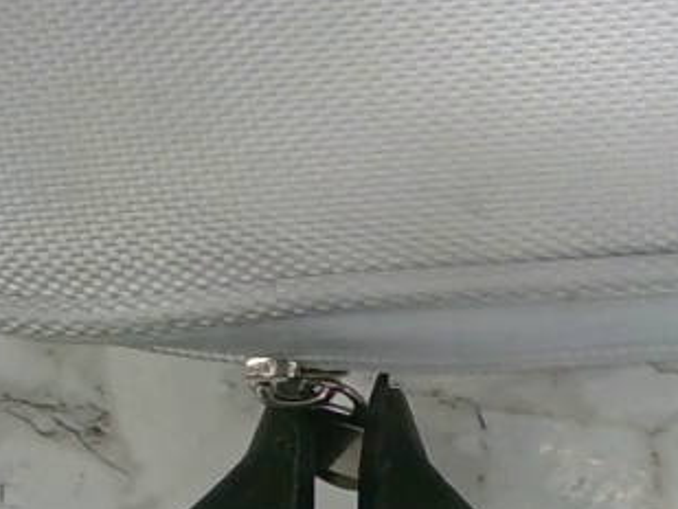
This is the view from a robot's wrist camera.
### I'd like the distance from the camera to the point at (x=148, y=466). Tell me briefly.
Seen from the camera, the point at (x=148, y=466) lies at a depth of 0.210 metres.

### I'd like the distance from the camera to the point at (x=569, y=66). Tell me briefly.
Seen from the camera, the point at (x=569, y=66) lies at a depth of 0.096 metres.

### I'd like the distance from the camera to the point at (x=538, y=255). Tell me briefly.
Seen from the camera, the point at (x=538, y=255) lies at a depth of 0.096 metres.

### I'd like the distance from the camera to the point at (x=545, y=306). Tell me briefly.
Seen from the camera, the point at (x=545, y=306) lies at a depth of 0.098 metres.

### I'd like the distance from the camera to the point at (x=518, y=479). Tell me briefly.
Seen from the camera, the point at (x=518, y=479) lies at a depth of 0.200 metres.

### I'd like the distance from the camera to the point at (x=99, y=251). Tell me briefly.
Seen from the camera, the point at (x=99, y=251) lies at a depth of 0.108 metres.

